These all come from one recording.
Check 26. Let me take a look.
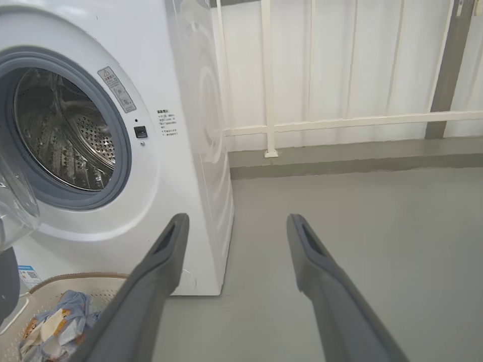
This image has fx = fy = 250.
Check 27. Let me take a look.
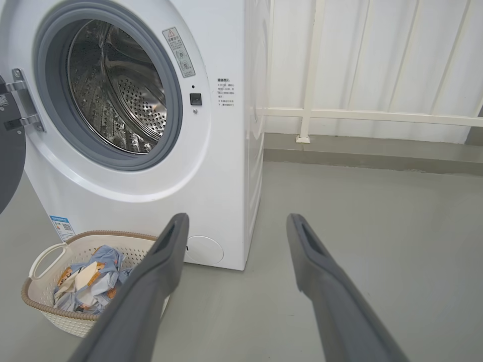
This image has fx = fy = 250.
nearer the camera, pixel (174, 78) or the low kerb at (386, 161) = pixel (174, 78)
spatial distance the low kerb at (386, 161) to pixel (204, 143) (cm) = 98.6
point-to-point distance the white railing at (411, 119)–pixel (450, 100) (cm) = 17.4
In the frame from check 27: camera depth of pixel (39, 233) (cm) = 79.7
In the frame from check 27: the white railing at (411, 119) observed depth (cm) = 111.5
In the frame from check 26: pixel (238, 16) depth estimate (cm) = 104.8
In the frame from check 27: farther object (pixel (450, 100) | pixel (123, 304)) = pixel (450, 100)
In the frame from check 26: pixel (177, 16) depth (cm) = 39.1
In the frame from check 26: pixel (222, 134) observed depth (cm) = 76.1
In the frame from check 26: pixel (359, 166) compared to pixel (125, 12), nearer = pixel (125, 12)
